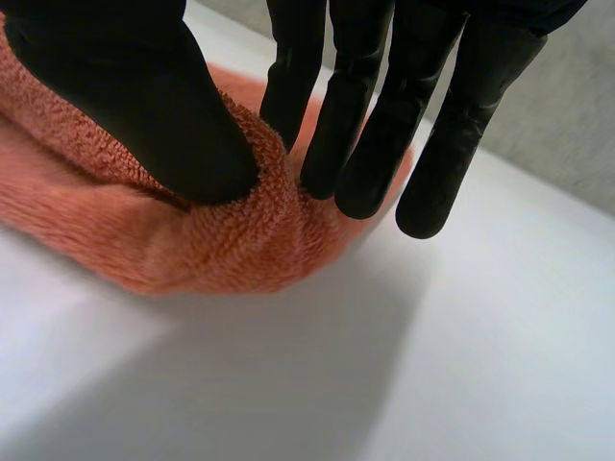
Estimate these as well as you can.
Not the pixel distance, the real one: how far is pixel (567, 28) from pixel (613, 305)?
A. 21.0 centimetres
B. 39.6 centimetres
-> B
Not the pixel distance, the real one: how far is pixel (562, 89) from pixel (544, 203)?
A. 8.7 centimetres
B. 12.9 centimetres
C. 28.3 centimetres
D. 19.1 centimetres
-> D
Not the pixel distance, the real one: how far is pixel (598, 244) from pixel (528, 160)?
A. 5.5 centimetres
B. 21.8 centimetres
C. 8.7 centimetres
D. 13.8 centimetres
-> B
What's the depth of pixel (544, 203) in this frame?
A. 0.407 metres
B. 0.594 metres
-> A
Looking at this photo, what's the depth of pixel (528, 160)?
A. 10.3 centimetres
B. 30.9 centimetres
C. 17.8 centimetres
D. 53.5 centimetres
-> D
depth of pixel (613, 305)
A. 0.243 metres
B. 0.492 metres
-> A
